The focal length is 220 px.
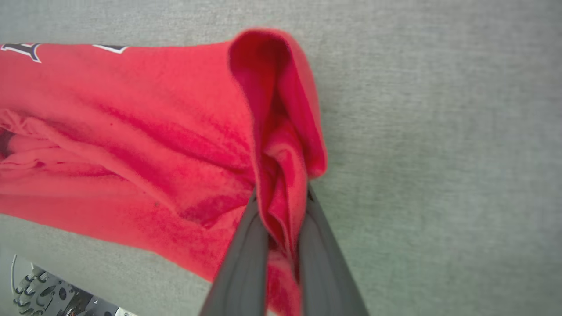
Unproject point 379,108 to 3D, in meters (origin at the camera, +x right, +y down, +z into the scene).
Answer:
(0.054, -0.025, 0.116)

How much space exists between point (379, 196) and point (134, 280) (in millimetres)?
172

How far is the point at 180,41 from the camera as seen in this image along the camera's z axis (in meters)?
0.141

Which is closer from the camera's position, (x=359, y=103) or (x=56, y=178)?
(x=359, y=103)

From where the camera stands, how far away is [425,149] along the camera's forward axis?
11.1cm

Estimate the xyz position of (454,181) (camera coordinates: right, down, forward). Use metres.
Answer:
(0.089, 0.014, 0.108)

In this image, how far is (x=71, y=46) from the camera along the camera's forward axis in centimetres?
15.8

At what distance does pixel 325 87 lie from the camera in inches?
4.82

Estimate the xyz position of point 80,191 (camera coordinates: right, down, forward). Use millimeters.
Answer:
(-147, 27, 155)

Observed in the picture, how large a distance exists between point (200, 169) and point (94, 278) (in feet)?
0.441

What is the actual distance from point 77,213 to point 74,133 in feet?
0.199

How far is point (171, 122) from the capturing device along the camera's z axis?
13.5 centimetres

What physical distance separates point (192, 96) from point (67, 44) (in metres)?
0.129

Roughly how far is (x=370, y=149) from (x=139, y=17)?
0.179 meters

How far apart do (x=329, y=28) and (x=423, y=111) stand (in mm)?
70

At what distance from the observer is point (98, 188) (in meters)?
0.150

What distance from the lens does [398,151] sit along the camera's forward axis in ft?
0.373

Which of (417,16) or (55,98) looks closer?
(417,16)

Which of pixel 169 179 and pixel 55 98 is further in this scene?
pixel 55 98

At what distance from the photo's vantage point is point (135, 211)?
0.146 m

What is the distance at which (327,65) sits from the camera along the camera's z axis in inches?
4.84
